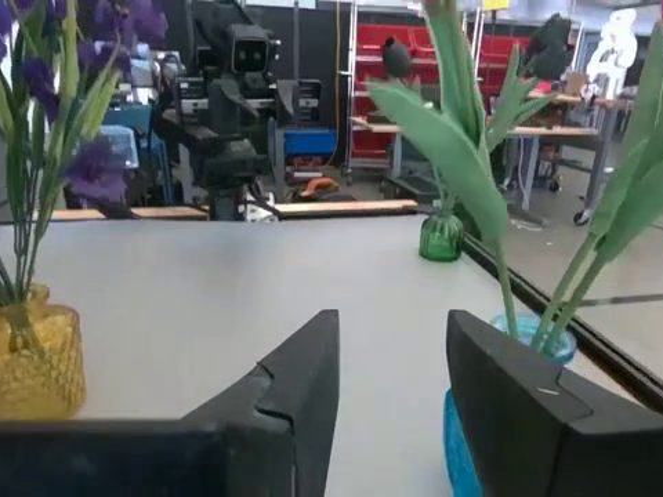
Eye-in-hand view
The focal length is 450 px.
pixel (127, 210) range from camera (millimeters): 751
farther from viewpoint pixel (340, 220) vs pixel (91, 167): pixel (340, 220)
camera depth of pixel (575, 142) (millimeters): 3493
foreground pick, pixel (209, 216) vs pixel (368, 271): pixel (368, 271)
